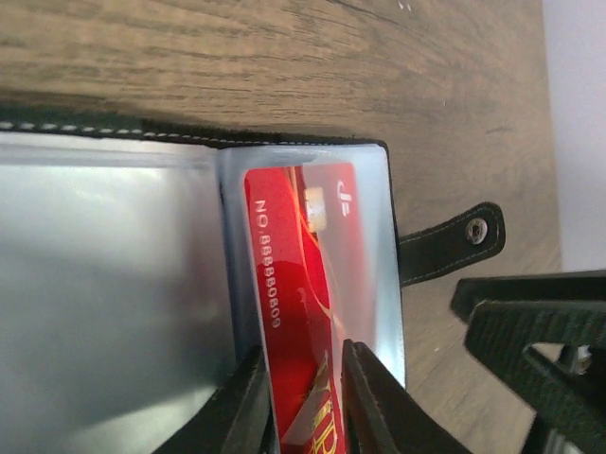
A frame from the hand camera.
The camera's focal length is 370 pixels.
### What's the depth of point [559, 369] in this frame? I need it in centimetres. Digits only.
10.4

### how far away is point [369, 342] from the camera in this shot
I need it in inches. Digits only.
4.6

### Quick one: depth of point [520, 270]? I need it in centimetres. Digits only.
30.4

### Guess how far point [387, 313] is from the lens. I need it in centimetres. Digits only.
12.7

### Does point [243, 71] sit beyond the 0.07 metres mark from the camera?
yes

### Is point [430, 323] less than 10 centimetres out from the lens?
no

